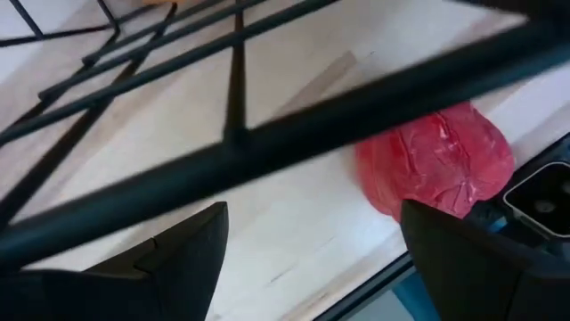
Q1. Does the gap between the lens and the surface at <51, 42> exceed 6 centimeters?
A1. yes

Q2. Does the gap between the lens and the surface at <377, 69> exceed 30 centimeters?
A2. no

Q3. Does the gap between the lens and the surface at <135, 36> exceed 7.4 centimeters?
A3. yes

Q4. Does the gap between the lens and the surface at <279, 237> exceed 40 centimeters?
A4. no

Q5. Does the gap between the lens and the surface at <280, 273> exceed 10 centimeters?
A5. yes

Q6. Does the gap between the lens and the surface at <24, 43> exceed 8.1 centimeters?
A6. yes

